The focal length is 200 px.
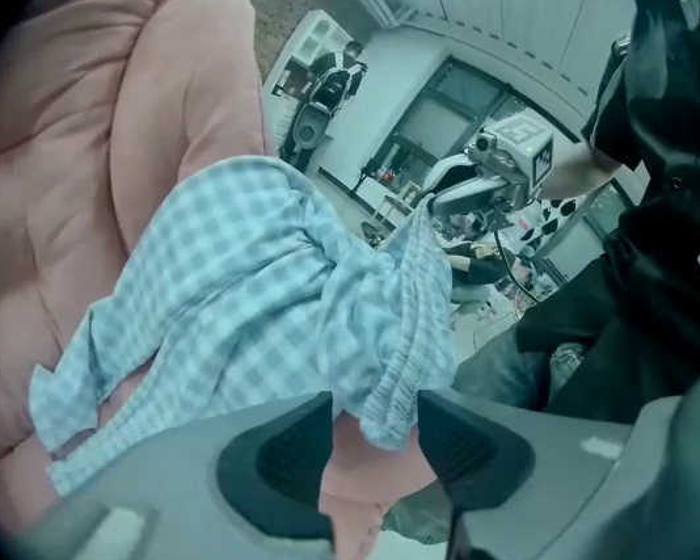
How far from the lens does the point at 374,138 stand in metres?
2.444

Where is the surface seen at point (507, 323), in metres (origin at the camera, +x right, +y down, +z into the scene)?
(1.642, 0.437, 1.673)

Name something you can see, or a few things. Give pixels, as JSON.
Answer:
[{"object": "shirt", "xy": [395, 384]}]

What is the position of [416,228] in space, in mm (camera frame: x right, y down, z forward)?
(67, -53, 194)

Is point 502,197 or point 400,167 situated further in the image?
point 400,167

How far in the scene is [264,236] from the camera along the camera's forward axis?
15.4cm

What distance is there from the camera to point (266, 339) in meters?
0.131

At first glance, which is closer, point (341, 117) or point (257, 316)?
point (257, 316)

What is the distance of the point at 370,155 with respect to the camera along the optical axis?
2.550 metres

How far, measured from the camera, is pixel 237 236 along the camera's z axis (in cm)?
14.7

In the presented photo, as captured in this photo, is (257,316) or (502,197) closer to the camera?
(257,316)

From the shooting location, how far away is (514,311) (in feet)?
5.479

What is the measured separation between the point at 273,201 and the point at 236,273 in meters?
0.072

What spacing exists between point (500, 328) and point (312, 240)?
7.558ft

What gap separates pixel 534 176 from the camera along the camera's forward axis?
161 mm

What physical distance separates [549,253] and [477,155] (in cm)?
318.5

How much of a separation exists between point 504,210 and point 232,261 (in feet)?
1.003

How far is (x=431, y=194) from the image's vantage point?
8.11 inches
